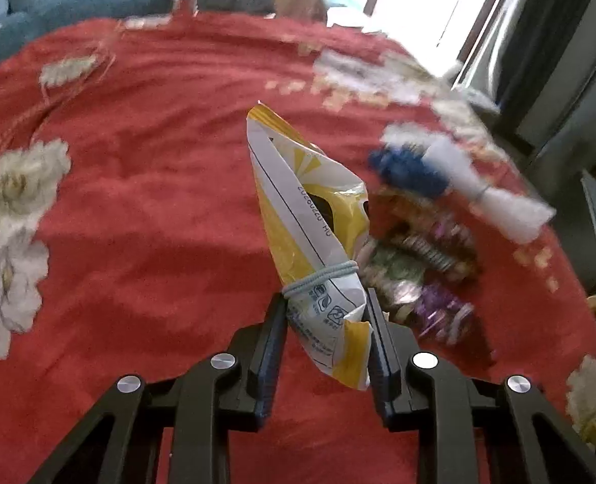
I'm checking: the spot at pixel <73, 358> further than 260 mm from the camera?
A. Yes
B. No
B

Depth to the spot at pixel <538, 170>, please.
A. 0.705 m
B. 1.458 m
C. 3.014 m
B

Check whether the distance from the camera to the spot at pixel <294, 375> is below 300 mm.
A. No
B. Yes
B

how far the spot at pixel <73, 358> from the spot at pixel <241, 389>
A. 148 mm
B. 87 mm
A

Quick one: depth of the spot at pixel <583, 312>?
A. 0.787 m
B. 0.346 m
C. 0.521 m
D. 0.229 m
D

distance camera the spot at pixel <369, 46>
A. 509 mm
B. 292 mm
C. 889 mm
A

